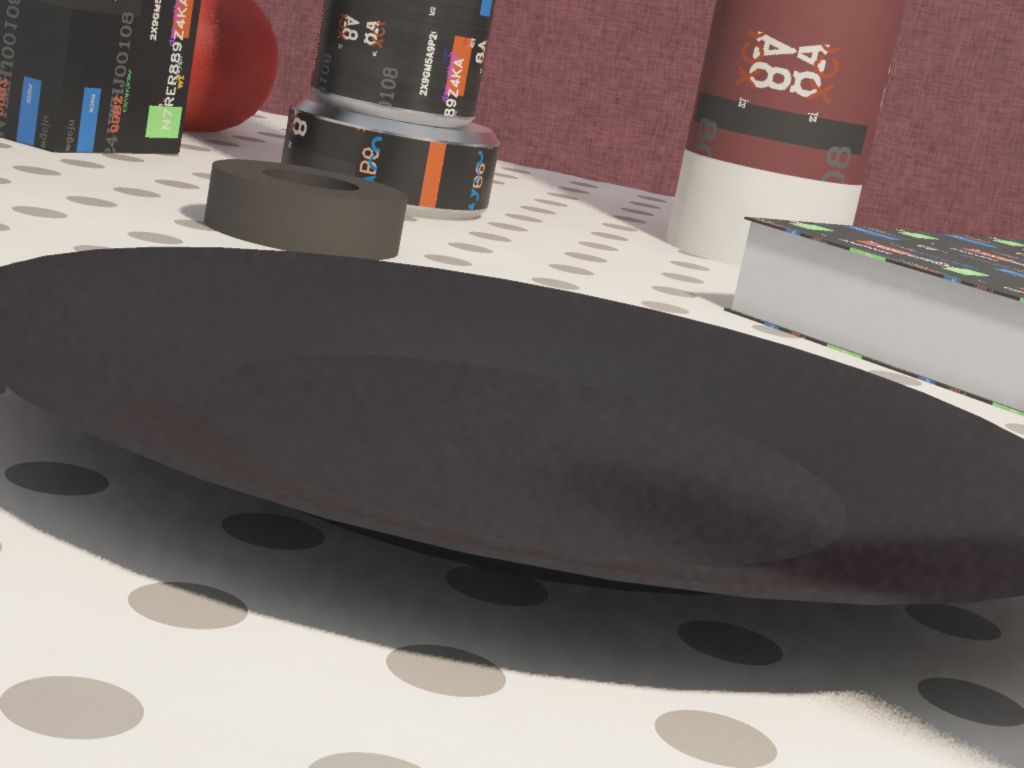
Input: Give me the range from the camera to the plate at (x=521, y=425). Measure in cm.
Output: The distance from the camera to the plate at (x=521, y=425) comes out to 34.4 cm.
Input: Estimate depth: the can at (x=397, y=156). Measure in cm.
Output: The depth of the can at (x=397, y=156) is 62.8 cm.
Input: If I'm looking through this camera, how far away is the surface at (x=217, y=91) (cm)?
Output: Relative to the camera, the surface at (x=217, y=91) sits at a depth of 74.4 cm.
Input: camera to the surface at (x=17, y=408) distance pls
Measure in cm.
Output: The estimated depth of the surface at (x=17, y=408) from the camera is 30.3 cm.
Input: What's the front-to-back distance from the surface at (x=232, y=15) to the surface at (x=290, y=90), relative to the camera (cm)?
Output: Behind the surface at (x=232, y=15), at a greater camera distance, sits the surface at (x=290, y=90), by 253.8 cm.
